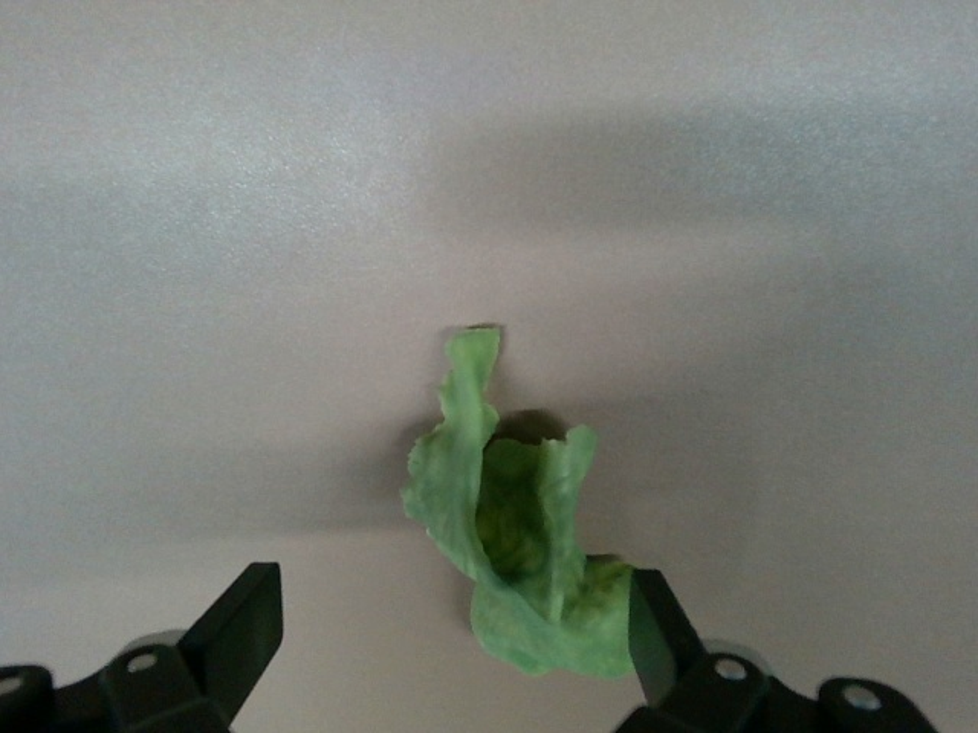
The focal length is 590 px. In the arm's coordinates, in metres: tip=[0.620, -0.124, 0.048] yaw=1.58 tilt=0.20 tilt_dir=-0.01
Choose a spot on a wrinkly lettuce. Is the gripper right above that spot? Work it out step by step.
Wrinkly lettuce: at (494, 500)
Spot straight below the gripper: (460, 559)
Error right in the image ≈ 0.011 m
Error up in the image ≈ 0.011 m
Image right, in the arm's axes = (cos(yaw), sin(yaw)) = (cos(1.58), sin(1.58)) = (-0.009, 1.000)
Image up, in the arm's axes = (-sin(yaw), cos(yaw)) = (-1.000, -0.009)
Move = error right × image right + error up × image up = 0.011 × (-0.009, 1.000) + 0.011 × (-1.000, -0.009) = (-0.011, 0.011) m
New position = tip + move = (0.620, -0.124) + (-0.011, 0.011) = (0.609, -0.113) m
Length of the move = √((-0.011)² + 0.011²) = 0.016 m
Lined up (within 0.02 m)? 0.016 < 0.02, so yes
